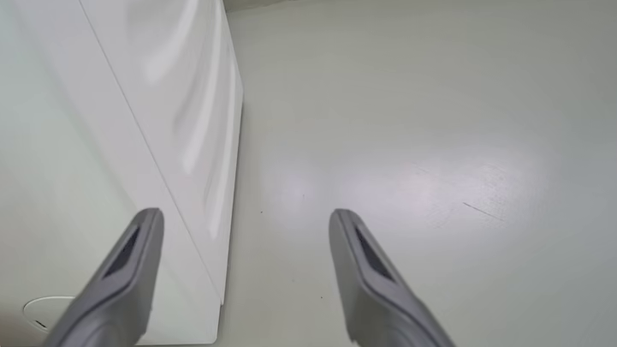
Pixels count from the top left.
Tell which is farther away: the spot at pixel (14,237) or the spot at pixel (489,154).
the spot at pixel (489,154)
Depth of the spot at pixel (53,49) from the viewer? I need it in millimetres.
171 millimeters
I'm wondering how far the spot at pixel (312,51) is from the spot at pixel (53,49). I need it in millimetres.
641 millimeters
